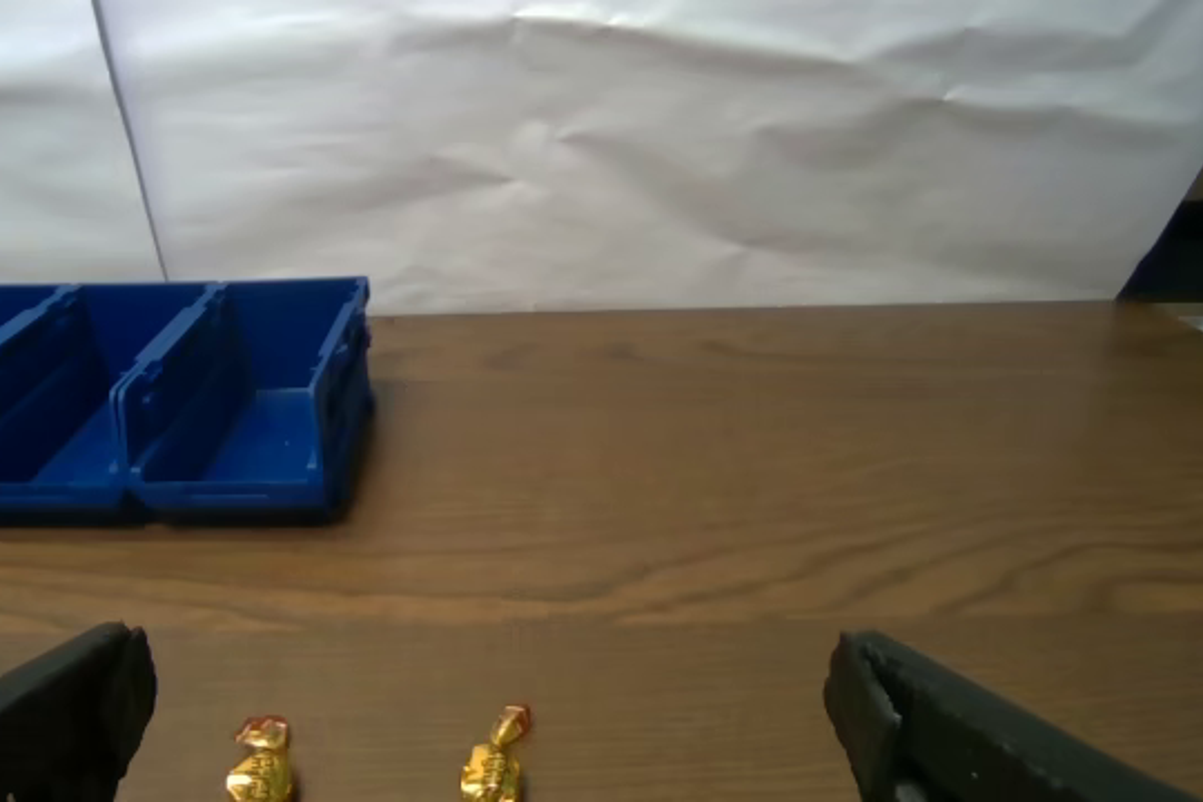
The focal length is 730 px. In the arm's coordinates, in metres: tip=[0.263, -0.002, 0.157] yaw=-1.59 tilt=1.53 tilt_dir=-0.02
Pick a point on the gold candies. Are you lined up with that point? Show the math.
Gold candies: at (495, 756)
Where the gripper would land, going straight down: below the picture
Gap right in the picture ≈ -0.008 m
Gap up in the picture ≈ 0.085 m
Picture right, in the arm's axes = (cos(yaw), sin(yaw)) = (cos(-1.59), sin(-1.59)) = (-0.019, -1.000)
Picture up, in the arm's axes = (-sin(yaw), cos(yaw)) = (1.000, -0.019)
Move = gap right × picture right + gap up × picture up = -0.008 × (-0.019, -1.000) + 0.085 × (1.000, -0.019) = (0.085, 0.006) m
New position = tip + move = (0.263, -0.002) + (0.085, 0.006) = (0.348, 0.004) m
Length of the move = √(0.085² + 0.006²) = 0.085 m
Lined up (within 0.02 m)? 0.085 ≥ 0.02, so no
